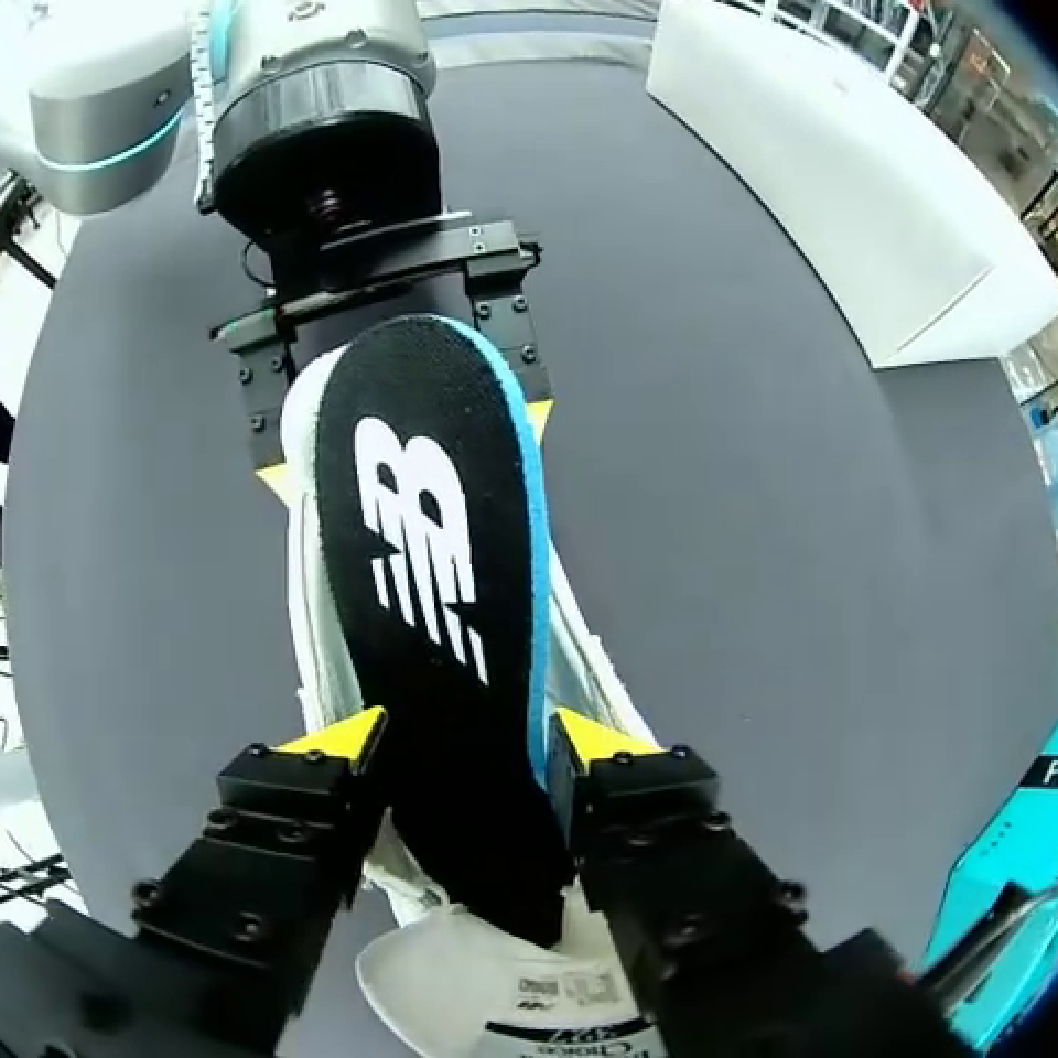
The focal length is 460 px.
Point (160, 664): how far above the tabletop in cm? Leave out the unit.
0.0
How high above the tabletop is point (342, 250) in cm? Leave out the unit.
9.1
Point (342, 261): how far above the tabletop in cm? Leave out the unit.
8.9
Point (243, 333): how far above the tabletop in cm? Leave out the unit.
7.8
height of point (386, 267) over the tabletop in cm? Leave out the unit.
8.7
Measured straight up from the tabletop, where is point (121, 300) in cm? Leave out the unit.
0.0
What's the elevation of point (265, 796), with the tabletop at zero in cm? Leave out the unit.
13.0
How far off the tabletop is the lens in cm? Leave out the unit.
20.7
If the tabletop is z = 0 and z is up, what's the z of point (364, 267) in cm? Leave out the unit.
8.8
